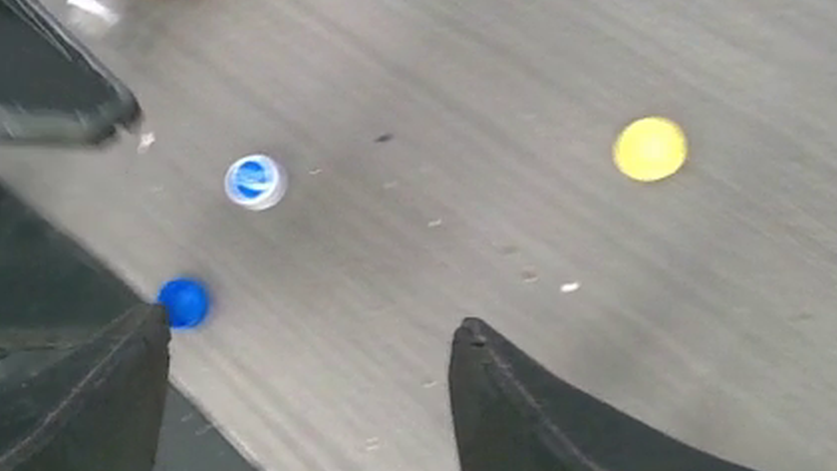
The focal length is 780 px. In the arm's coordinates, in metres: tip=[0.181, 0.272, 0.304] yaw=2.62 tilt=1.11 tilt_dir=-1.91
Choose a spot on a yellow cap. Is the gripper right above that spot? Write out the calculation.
Yellow cap: at (650, 148)
Spot straight below the gripper: (496, 374)
Offset right in the picture ≈ 0.084 m
Offset up in the picture ≈ 0.115 m
Picture right, in the arm's axes = (cos(yaw), sin(yaw)) = (cos(2.62), sin(2.62)) = (-0.867, 0.498)
Picture up, in the arm's axes = (-sin(yaw), cos(yaw)) = (-0.498, -0.867)
Move = offset right · picture right + offset up · picture up = 0.084 · (-0.867, 0.498) + 0.115 · (-0.498, -0.867) = (-0.130, -0.058) m
New position = tip + move = (0.181, 0.272) + (-0.130, -0.058) = (0.051, 0.214) m
Distance to move = √((-0.130)² + (-0.058)²) = 0.142 m
Lined up (within 0.02 m)? 0.142 ≥ 0.02, so no
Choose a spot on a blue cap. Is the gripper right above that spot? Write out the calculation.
Blue cap: at (186, 298)
Spot straight below the gripper: (496, 374)
Offset right in the picture ≈ -0.180 m
Offset up in the picture ≈ 0.045 m
Picture right, in the arm's axes = (cos(yaw), sin(yaw)) = (cos(2.62), sin(2.62)) = (-0.867, 0.498)
Picture up, in the arm's axes = (-sin(yaw), cos(yaw)) = (-0.498, -0.867)
Move = offset right · picture right + offset up · picture up = -0.180 · (-0.867, 0.498) + 0.045 · (-0.498, -0.867) = (0.134, -0.129) m
New position = tip + move = (0.181, 0.272) + (0.134, -0.129) = (0.315, 0.143) m
Distance to move = √(0.134² + (-0.129)²) = 0.186 m
Lined up (within 0.02 m)? 0.186 ≥ 0.02, so no
